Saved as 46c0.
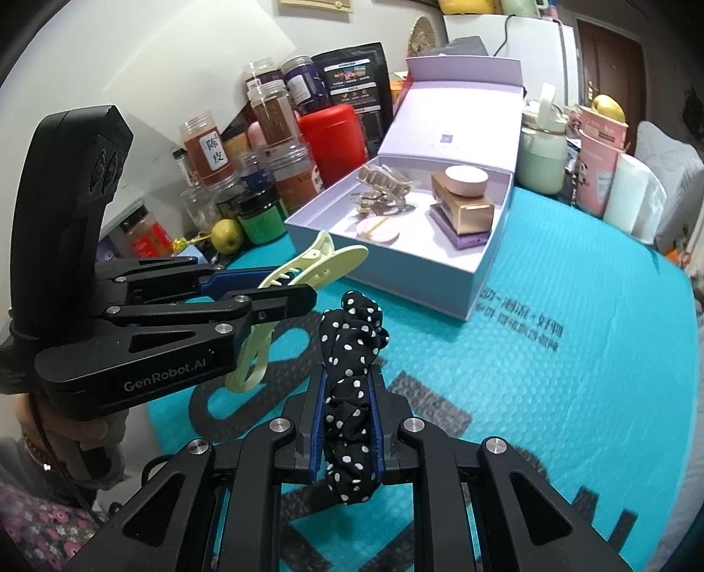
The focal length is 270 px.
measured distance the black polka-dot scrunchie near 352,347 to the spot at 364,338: 0.8 centimeters
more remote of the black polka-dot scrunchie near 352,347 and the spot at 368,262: The spot at 368,262
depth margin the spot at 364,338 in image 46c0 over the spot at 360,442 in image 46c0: 2.8 centimeters
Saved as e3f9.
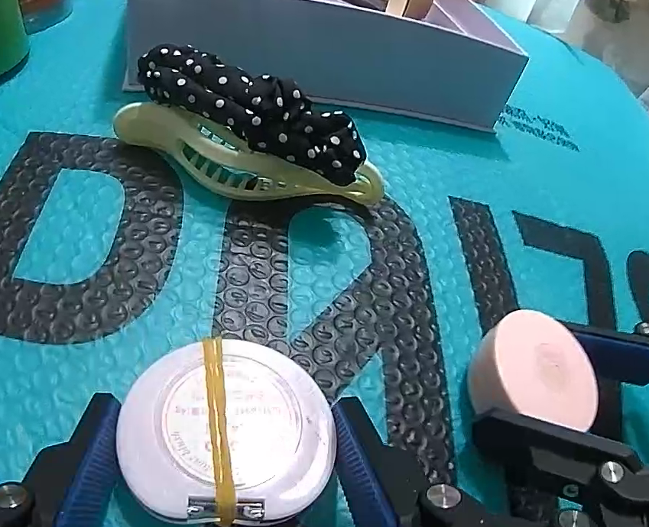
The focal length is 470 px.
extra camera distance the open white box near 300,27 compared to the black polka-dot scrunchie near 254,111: 4.7 centimeters
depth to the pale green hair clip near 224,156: 16.6 centimeters
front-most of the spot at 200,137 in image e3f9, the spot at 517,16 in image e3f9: The spot at 200,137 in image e3f9
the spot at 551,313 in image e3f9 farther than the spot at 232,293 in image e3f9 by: 4.1 centimeters
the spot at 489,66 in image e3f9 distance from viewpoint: 24.1 centimeters
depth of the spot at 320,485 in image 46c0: 16.2 centimeters
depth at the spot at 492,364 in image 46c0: 19.5 centimeters
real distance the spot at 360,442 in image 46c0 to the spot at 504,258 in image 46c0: 26.6 centimeters
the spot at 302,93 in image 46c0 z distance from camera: 36.3 centimeters
